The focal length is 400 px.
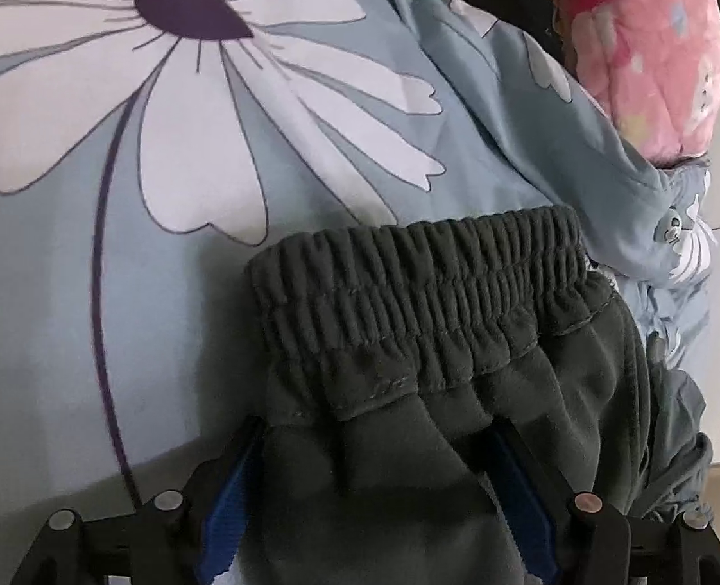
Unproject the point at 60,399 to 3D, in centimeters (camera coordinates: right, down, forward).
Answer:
(-7.1, 2.4, 7.1)

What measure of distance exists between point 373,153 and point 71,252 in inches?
4.88

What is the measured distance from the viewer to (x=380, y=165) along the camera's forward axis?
0.165 m

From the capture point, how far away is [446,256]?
0.115 metres

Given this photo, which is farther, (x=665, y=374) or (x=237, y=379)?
(x=665, y=374)

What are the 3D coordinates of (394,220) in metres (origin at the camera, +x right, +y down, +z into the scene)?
(0.014, -0.031, 0.165)

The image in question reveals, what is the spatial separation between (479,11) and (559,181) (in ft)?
0.459

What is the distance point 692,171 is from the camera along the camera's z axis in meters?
0.243

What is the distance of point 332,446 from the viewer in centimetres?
10.3

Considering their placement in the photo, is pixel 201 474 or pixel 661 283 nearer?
pixel 201 474

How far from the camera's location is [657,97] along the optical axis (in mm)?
222

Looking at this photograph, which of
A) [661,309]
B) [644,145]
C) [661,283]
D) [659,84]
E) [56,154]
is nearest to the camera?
[56,154]

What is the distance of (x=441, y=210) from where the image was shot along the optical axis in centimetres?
18.9

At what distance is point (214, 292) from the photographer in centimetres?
10.7

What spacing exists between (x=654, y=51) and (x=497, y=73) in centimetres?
13.9

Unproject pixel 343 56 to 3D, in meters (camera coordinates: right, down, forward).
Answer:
(-0.008, -0.110, 0.160)

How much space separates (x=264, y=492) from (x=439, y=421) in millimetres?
55

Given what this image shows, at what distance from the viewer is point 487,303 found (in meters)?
0.119

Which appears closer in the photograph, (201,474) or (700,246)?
(201,474)

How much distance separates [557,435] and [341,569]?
77 mm

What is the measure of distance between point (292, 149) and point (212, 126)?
0.031 metres

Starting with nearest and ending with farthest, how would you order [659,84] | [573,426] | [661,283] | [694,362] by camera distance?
[573,426]
[659,84]
[661,283]
[694,362]

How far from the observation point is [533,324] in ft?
0.404
